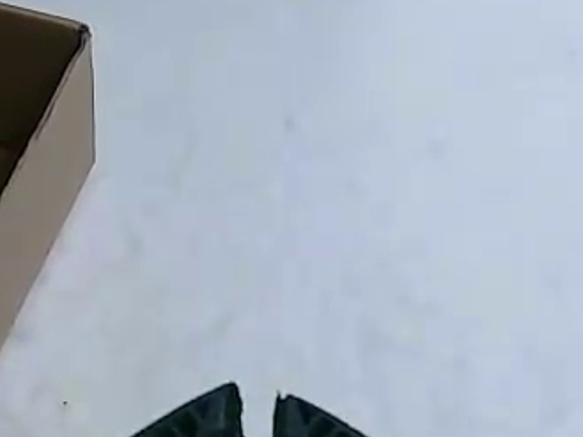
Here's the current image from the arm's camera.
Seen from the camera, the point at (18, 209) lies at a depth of 8.1 inches.
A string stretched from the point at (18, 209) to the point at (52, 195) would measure 1.0 inches.
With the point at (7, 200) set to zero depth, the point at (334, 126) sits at 4.3 inches.
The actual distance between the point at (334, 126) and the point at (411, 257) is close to 2.6 inches.
